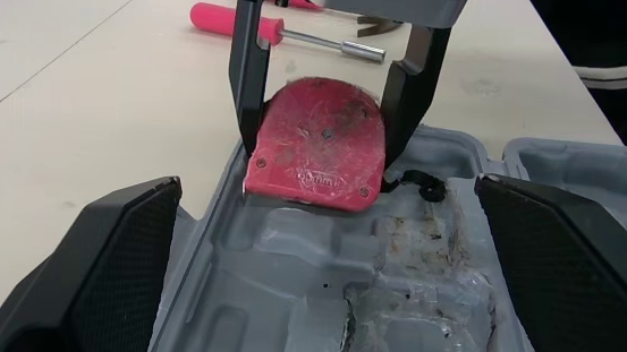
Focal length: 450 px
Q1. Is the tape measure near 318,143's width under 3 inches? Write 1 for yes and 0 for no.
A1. 1

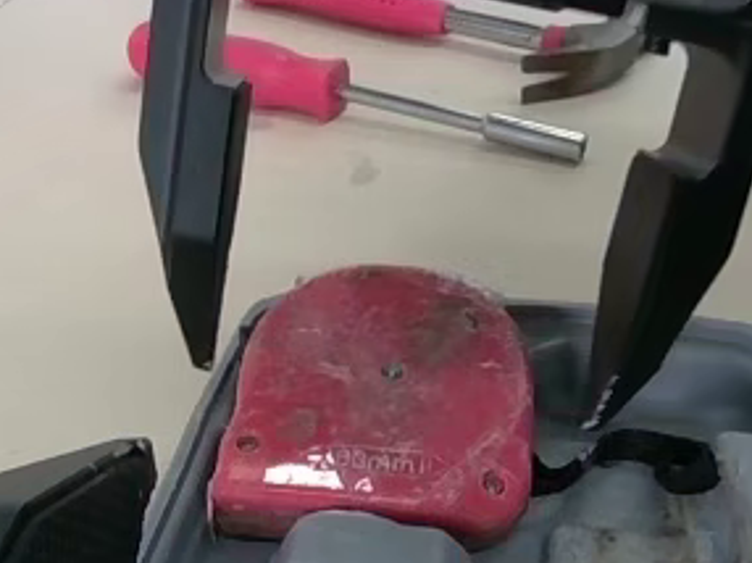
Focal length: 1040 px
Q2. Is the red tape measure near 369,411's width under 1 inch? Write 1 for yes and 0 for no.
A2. 0

